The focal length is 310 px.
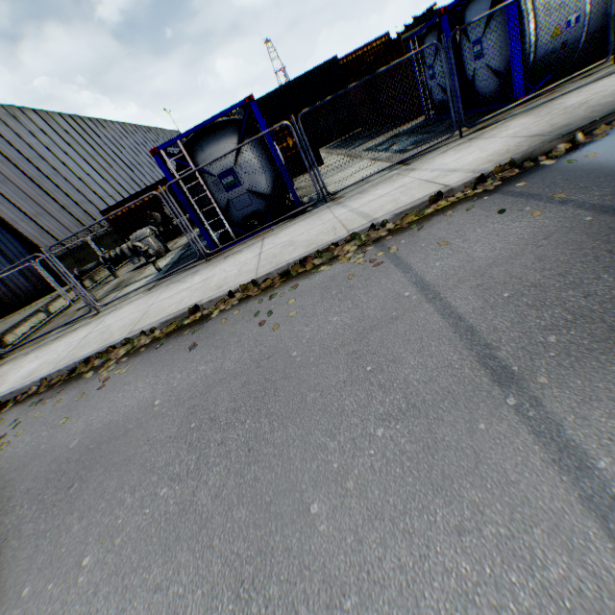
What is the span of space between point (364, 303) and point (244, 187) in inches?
240

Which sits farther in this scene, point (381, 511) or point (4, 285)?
point (4, 285)

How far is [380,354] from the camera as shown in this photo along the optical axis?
2885 millimetres

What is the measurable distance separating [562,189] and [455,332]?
289 centimetres

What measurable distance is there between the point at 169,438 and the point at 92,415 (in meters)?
2.01

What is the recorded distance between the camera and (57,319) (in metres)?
12.0

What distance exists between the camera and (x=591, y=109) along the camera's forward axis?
17.7 feet

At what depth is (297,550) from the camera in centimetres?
181

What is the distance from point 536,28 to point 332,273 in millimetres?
8626

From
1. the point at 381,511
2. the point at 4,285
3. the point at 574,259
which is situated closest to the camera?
the point at 381,511

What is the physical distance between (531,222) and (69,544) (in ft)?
18.5

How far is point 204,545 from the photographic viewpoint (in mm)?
2082

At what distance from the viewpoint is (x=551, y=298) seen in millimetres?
2555

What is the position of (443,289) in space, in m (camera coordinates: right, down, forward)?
(1.45, -0.19, 3.28)

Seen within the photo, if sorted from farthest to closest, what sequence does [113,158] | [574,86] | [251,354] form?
[113,158], [574,86], [251,354]

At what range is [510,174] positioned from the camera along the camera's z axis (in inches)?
198

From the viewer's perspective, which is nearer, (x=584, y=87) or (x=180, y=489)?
(x=180, y=489)

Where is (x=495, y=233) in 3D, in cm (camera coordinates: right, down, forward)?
(231, -91, 378)

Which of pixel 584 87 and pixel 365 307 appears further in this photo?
pixel 584 87

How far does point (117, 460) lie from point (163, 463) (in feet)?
2.46

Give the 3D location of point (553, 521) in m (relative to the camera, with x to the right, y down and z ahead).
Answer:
(1.16, 1.00, 1.45)

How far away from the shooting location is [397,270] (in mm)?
4055

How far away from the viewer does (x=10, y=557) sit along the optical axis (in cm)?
277
